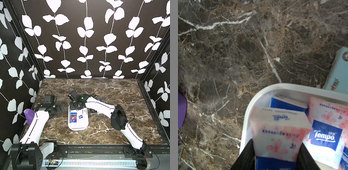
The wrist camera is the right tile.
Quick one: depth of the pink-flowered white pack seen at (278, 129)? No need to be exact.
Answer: about 3 inches
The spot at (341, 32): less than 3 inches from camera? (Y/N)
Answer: N
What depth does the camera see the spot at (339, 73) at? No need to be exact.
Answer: about 4 inches
